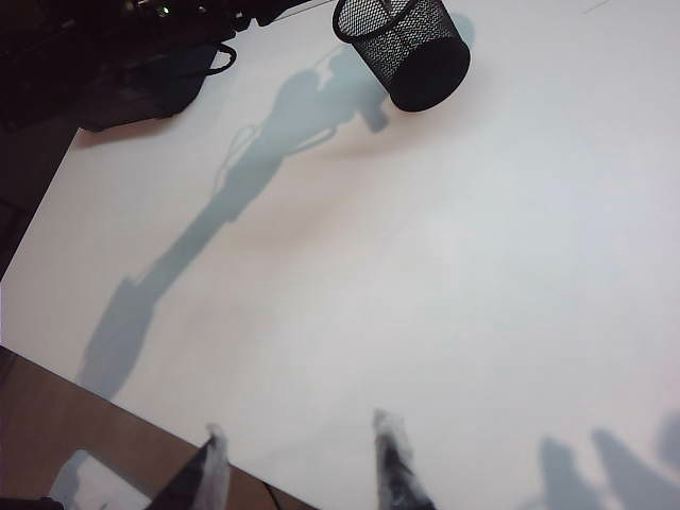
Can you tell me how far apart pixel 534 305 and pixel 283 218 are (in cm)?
27.9

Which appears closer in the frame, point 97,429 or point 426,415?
point 426,415

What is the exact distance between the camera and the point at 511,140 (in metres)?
0.388

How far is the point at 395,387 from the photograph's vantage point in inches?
14.06

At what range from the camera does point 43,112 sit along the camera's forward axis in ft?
1.131

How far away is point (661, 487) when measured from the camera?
9.77 inches

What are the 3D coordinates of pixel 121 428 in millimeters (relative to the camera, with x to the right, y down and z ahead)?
(-845, 660, 1828)

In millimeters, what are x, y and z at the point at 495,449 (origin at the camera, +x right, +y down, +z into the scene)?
(93, 122, 301)

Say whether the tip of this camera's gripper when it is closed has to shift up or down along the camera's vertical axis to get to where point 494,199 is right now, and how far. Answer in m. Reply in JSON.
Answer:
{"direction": "up", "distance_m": 0.079}

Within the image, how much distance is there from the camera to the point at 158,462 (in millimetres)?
1638

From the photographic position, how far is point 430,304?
0.369m

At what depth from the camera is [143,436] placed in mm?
1738

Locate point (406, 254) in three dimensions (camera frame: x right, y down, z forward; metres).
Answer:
(0.050, 0.001, 0.401)

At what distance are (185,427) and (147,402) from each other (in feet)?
0.247

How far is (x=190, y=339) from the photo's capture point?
51.7cm

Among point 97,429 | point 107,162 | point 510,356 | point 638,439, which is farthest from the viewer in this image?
point 97,429

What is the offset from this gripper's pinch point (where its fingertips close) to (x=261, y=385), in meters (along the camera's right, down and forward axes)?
(-0.066, 0.081, 0.337)

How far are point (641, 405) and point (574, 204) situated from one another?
137 millimetres

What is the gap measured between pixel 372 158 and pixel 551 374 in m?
0.259

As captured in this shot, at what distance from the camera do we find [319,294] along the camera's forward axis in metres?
0.438

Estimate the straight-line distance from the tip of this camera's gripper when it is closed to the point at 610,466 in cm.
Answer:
24.1

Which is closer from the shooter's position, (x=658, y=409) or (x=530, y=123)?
(x=658, y=409)

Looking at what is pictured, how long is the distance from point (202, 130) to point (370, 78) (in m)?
0.288

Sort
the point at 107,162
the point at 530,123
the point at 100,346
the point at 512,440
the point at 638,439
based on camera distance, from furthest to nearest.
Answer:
the point at 107,162 → the point at 100,346 → the point at 530,123 → the point at 512,440 → the point at 638,439

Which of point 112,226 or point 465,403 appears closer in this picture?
point 465,403

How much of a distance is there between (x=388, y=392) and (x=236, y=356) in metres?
0.175

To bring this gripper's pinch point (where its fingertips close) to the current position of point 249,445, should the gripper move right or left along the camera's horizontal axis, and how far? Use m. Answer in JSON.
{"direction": "left", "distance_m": 0.074}
